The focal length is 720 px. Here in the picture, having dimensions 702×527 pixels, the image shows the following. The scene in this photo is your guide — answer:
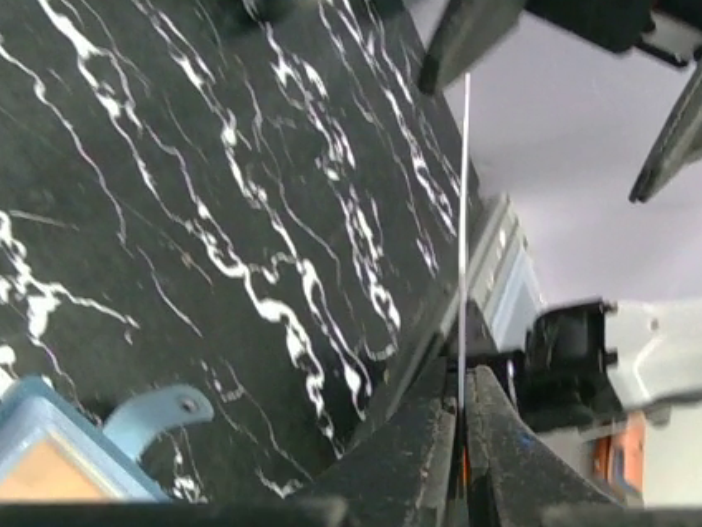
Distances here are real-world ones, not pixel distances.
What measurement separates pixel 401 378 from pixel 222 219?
7.83 inches

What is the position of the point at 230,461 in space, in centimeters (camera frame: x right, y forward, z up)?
(-6.0, 38.1, -10.2)

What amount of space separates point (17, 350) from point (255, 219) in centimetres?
16.7

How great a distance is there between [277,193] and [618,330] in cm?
26.0

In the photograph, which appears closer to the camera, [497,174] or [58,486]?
[58,486]

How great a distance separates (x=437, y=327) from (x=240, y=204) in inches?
9.53

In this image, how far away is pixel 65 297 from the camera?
0.324 m

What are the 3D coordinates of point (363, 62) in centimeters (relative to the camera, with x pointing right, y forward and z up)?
(1.3, 59.6, 16.4)

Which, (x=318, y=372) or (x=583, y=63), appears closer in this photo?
(x=318, y=372)

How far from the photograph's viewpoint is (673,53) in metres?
0.226

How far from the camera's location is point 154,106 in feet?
1.284

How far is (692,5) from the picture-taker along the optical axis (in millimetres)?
219

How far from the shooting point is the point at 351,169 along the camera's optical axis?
0.546 m

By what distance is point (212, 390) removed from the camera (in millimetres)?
382

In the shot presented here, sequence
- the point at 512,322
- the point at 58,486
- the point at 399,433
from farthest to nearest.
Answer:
the point at 512,322 > the point at 58,486 > the point at 399,433

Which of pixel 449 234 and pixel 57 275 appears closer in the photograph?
pixel 57 275

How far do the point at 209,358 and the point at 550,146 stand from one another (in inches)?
19.72

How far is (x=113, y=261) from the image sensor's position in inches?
13.74

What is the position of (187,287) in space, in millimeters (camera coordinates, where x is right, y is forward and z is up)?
(-81, 383, -13)

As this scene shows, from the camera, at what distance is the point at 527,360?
54.2 centimetres

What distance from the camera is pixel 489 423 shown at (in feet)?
0.332

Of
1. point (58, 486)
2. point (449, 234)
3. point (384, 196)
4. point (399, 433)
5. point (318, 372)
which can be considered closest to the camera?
point (399, 433)

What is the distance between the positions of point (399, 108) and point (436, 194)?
8.5cm
